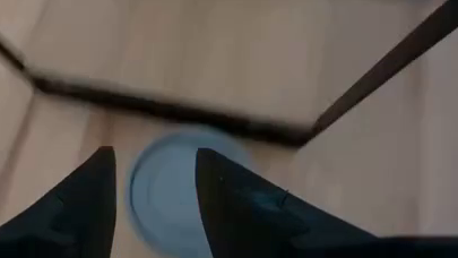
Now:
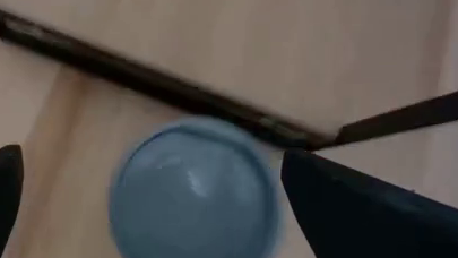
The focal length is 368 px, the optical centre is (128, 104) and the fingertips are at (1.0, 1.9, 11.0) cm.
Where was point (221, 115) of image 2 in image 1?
[222, 125]
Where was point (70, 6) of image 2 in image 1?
[90, 60]
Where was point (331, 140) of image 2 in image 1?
[310, 132]
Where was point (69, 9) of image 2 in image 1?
[90, 63]
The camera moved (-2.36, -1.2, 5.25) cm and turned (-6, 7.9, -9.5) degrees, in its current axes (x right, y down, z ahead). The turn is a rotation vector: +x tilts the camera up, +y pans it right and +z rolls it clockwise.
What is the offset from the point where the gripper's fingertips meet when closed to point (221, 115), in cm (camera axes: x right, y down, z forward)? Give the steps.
Match in image 1: (222, 125)
Lens distortion: small
Corrected for the turn = (222, 125) rotated by (6, -7.9, 9.5) degrees = (168, 97)
Parallax in x = 168 - 221 = -53 px
Pixels from centre = 168 - 128 = 40 px
Depth = (focal length * move right - pixels from centre * move ahead) / parallax = (368 * (-2.36) - 40 * 5.25) / (-53) = (-868.48 - 210) / (-53) = -1078.48 / (-53) = 20.3 cm
Right of the camera = (x - centre x) * depth / focal length = (221 - 128) * 20.3 / 368 = 5.1 cm
Down from the camera = (y - centre y) * depth / focal length = (115 - 104) * 20.3 / 368 = 0.6 cm
Offset = (right, down, depth) - fingertips = (5.1, 0.6, 20.3) - (1.0, 1.9, 11.0) = (4.1, -1.3, 9.3) cm
Would the fingertips close on that exact spot? no
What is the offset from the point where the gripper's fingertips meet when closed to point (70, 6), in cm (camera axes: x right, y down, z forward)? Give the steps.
Match in image 1: (90, 60)
Lens distortion: small
Corrected for the turn = (90, 60) rotated by (6, -7.9, 9.5) degrees = (48, 9)
Parallax in x = 48 - 70 = -22 px
Pixels from centre = 48 - 128 = -80 px
Depth = (focal length * move right - pixels from centre * move ahead) / parallax = (368 * (-2.36) - (-80) * 5.25) / (-22) = (-868.48 - (-420)) / (-22) = -448.48 / (-22) = 20.4 cm
Right of the camera = (x - centre x) * depth / focal length = (70 - 128) * 20.4 / 368 = -3.2 cm
Down from the camera = (y - centre y) * depth / focal length = (6 - 104) * 20.4 / 368 = -5.4 cm
Offset = (right, down, depth) - fingertips = (-3.2, -5.4, 20.4) - (1.0, 1.9, 11.0) = (-4.2, -7.3, 9.4) cm
Would the fingertips close on that exact spot? no
